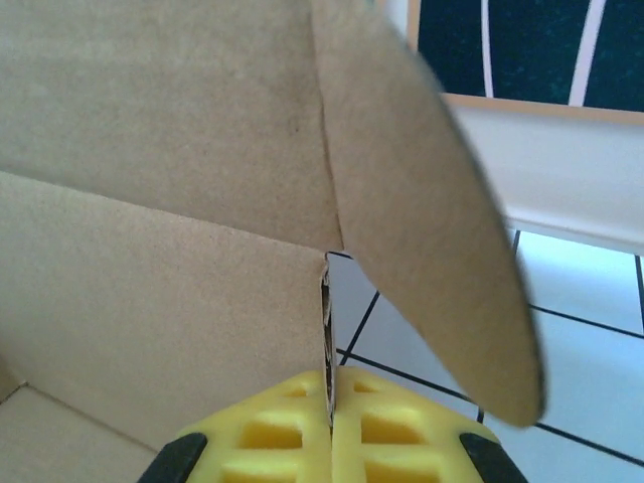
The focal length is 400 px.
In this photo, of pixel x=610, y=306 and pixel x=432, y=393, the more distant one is pixel x=610, y=306.
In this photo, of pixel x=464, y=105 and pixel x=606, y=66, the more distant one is pixel x=464, y=105.
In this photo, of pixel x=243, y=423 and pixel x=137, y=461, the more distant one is pixel x=137, y=461.
